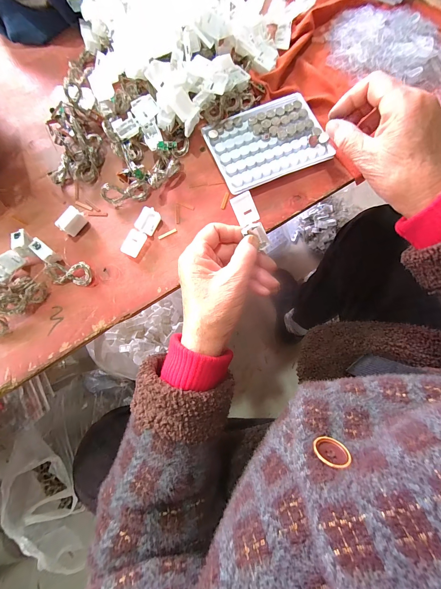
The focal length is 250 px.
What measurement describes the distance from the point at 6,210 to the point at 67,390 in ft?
1.853

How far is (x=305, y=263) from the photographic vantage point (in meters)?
0.813

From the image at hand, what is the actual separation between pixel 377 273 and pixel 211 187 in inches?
10.76

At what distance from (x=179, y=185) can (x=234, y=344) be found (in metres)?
0.568

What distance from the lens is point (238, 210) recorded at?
23.3 cm

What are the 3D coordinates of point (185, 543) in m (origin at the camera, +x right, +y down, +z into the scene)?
(-0.029, 0.209, 0.215)

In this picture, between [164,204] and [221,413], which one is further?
[164,204]

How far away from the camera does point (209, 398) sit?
8.28 inches

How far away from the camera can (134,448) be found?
225 millimetres

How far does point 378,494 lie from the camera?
137 mm

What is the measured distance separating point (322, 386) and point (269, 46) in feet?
1.322

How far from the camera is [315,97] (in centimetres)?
30.9

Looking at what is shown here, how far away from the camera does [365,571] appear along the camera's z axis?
4.65 inches

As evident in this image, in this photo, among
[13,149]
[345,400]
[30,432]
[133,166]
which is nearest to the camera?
[345,400]

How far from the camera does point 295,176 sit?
0.294m

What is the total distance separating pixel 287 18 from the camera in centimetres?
34.8

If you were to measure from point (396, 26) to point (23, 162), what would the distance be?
502mm

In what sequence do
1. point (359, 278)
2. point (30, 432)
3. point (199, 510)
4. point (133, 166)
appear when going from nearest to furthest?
point (199, 510) → point (133, 166) → point (359, 278) → point (30, 432)

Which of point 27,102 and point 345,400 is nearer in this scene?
point 345,400

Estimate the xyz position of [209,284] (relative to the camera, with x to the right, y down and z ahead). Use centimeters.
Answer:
(-0.9, -0.8, 21.0)

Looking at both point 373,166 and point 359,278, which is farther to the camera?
point 359,278

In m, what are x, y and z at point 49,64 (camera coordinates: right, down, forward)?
(-0.235, -0.316, 0.350)

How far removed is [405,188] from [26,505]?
2.879 feet
